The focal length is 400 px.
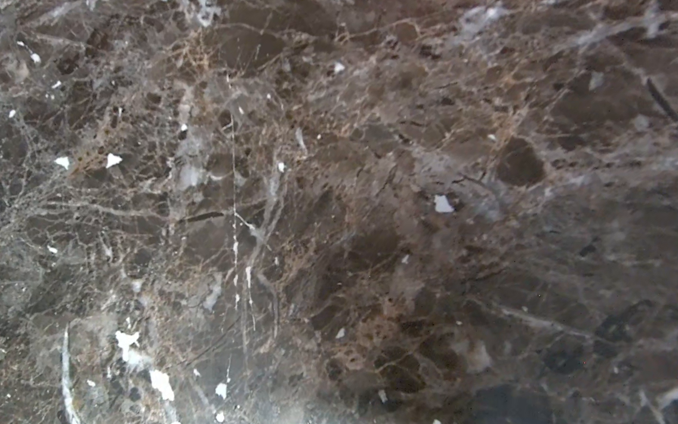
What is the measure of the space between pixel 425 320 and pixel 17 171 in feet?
0.681

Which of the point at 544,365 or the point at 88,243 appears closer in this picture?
the point at 544,365

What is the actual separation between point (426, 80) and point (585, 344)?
0.357 ft

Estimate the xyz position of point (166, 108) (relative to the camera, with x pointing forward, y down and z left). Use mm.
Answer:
(184, -44, 81)

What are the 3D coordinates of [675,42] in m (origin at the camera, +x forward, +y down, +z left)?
(0.161, -0.054, -0.117)

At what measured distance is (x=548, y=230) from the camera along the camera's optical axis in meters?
0.157

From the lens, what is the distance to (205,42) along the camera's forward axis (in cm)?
18.5

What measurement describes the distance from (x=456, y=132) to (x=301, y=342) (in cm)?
9.9

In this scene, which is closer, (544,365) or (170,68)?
(544,365)

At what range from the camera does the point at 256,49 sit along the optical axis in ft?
0.596

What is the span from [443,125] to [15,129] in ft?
0.682

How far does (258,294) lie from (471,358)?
0.087 meters

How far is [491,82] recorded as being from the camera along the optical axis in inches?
6.59

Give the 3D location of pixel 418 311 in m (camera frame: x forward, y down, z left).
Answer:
(0.158, 0.037, -0.030)

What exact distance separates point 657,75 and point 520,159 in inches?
2.03

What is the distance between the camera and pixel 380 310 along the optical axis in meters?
0.160

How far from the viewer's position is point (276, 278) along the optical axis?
167 millimetres

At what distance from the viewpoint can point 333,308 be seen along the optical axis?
16.2cm

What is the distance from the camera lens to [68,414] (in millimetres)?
169

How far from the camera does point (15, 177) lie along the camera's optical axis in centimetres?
18.9

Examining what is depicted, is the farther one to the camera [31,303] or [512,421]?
[31,303]
